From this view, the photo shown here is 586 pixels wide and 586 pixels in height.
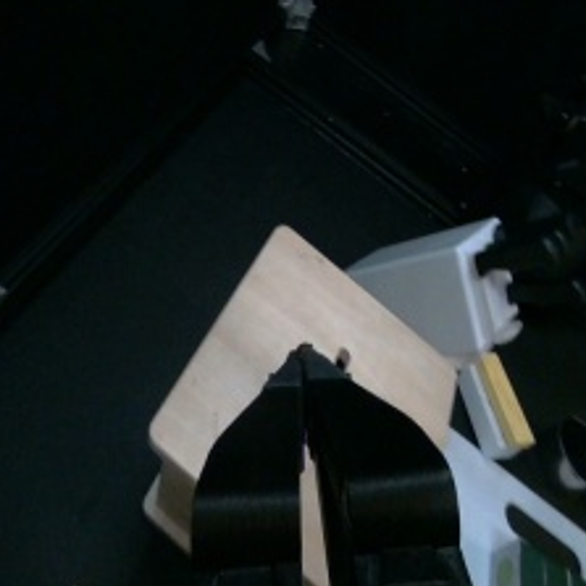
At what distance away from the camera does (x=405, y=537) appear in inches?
2.75

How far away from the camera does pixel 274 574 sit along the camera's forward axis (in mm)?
69

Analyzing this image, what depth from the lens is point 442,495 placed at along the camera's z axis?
2.80 inches

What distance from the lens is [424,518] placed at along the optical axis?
0.230 ft

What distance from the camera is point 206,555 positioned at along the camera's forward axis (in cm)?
6.8

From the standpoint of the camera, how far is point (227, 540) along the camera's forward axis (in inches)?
2.70

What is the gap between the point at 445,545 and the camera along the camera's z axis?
0.231 feet

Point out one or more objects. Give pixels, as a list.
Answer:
- wooden box (271,361)
